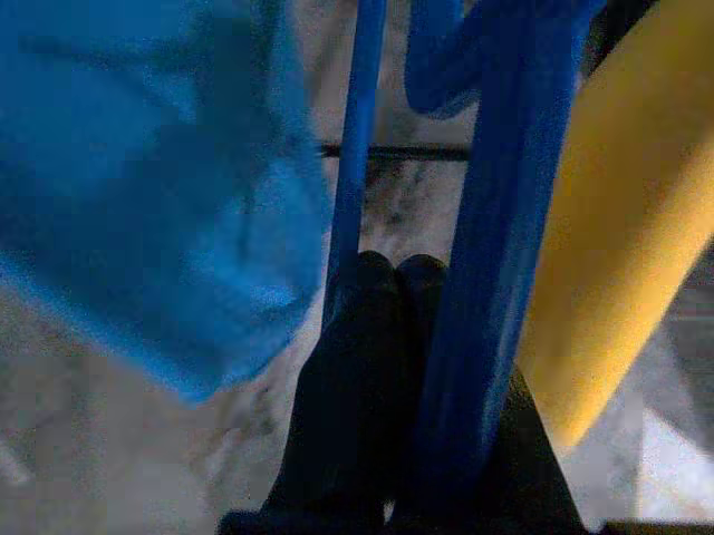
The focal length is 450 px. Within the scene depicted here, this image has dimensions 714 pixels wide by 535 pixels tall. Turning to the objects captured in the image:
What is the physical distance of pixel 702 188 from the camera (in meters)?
0.168

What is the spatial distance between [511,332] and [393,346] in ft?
0.057

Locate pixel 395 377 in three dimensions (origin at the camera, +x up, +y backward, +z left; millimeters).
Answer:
(-16, -63, -5)

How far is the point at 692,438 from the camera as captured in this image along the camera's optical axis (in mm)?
660

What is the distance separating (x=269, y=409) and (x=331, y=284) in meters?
0.647

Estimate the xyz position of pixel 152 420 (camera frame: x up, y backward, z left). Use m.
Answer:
(-0.239, -0.684, 0.308)

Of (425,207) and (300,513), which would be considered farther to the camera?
(425,207)

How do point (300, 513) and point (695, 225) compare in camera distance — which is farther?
point (695, 225)

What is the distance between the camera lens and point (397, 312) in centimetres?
7.2

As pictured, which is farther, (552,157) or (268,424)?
(268,424)

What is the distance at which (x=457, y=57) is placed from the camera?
0.062m

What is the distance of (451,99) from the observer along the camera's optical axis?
0.218 ft

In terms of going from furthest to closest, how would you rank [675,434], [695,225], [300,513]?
1. [675,434]
2. [695,225]
3. [300,513]

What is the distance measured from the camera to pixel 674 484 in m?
0.636

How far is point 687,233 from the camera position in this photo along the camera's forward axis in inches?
6.85

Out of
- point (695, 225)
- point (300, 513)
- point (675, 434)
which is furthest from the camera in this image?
point (675, 434)

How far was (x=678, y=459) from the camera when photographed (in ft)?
2.127

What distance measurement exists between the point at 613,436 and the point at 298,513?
75.2cm

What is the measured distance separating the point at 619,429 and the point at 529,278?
0.751 meters

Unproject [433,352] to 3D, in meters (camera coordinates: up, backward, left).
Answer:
(-0.012, -0.058, -0.010)

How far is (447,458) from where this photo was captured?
5.7cm
